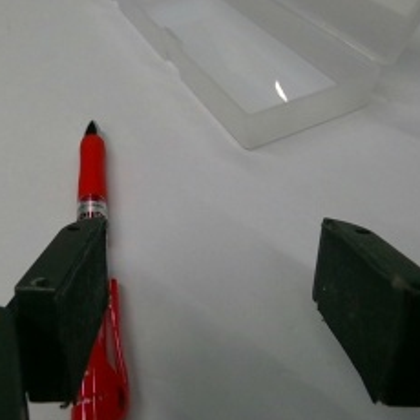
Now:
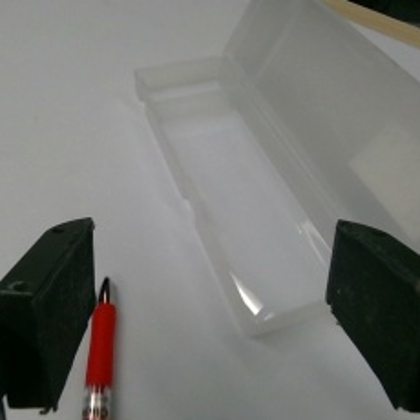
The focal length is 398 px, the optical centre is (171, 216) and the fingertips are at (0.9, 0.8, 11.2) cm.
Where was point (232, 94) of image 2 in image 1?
out of view
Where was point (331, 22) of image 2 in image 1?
out of view
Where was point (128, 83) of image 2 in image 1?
out of view
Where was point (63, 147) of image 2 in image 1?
[37, 43]
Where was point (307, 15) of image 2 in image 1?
out of view
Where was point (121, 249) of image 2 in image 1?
[105, 105]
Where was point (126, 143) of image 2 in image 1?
[102, 30]
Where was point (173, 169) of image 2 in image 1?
[152, 37]
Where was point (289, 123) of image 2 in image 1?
out of view
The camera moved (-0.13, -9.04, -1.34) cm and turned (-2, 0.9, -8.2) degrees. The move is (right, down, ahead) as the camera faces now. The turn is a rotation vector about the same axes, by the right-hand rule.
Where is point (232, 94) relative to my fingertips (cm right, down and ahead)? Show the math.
In image 1: out of view, so can't triangulate
Depth ≈ 31.1 cm
Right of the camera = (x - centre x) * depth / focal length = (232 - 171) * 31.1 / 398 = 4.8 cm
Down from the camera = (y - centre y) * depth / focal length = (94 - 216) * 31.1 / 398 = -9.5 cm
From the fingertips = (right, down, depth) - fingertips = (4.8, -9.5, 31.1) - (0.9, 0.8, 11.2) = (3.9, -10.3, 19.9) cm
Between the fingers? no
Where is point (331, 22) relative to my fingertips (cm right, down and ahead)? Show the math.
In image 1: out of view, so can't triangulate
Depth ≈ 25.0 cm
Right of the camera = (x - centre x) * depth / focal length = (331 - 171) * 25.0 / 398 = 10.1 cm
Down from the camera = (y - centre y) * depth / focal length = (22 - 216) * 25.0 / 398 = -12.2 cm
From the fingertips = (right, down, depth) - fingertips = (10.1, -12.2, 25.0) - (0.9, 0.8, 11.2) = (9.2, -13.0, 13.8) cm
Between the fingers? no
